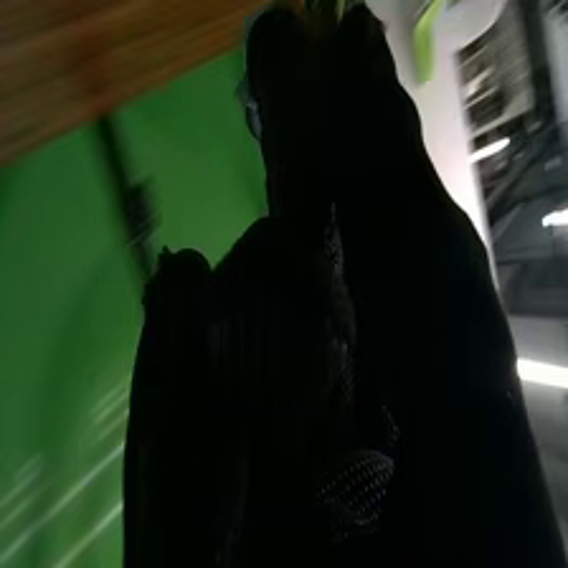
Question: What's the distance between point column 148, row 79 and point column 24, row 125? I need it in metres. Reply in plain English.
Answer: Taking depth into account, point column 148, row 79 and point column 24, row 125 are 0.10 m apart.

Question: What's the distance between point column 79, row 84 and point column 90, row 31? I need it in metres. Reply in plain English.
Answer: Taking depth into account, point column 79, row 84 and point column 90, row 31 are 0.04 m apart.

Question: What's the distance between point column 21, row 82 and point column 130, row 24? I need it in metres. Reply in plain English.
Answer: Taking depth into account, point column 21, row 82 and point column 130, row 24 are 0.07 m apart.

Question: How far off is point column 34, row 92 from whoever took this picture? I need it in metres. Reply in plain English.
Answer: Point column 34, row 92 appears at a camera distance of 0.20 m.

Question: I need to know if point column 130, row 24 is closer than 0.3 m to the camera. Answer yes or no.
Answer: Yes.

